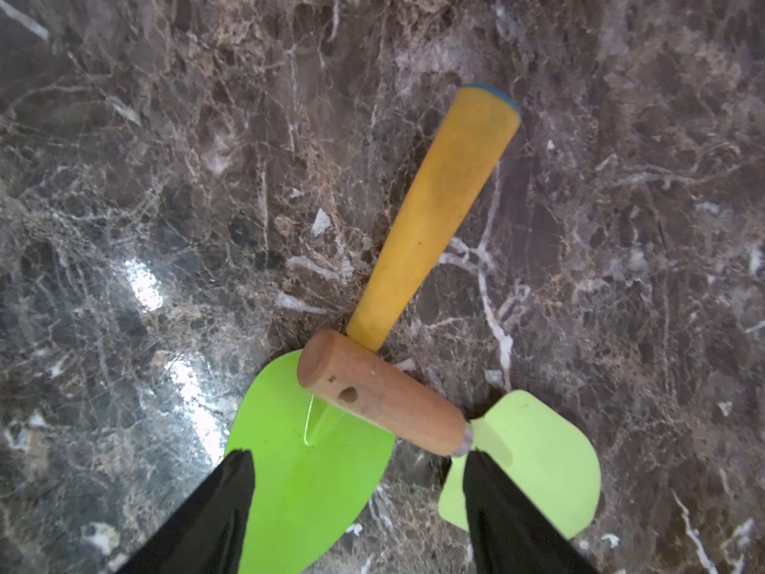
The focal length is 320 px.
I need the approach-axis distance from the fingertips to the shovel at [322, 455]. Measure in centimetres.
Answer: Approximately 3.6 cm.
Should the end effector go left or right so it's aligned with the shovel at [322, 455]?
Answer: Going by the photo, left.
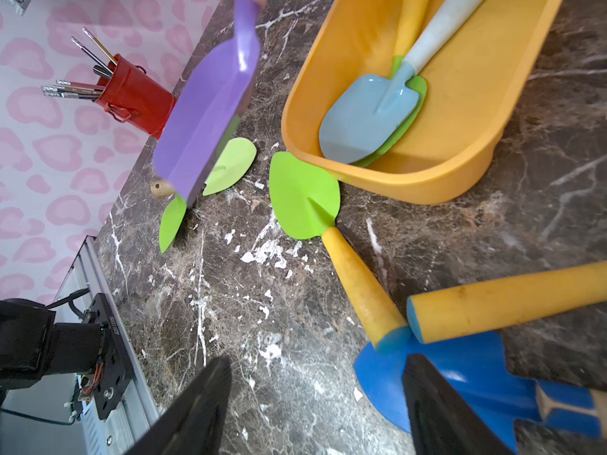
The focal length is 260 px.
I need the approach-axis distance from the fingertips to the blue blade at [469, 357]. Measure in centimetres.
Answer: Approximately 4.0 cm.
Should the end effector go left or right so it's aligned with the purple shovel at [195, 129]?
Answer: Going by the photo, left.
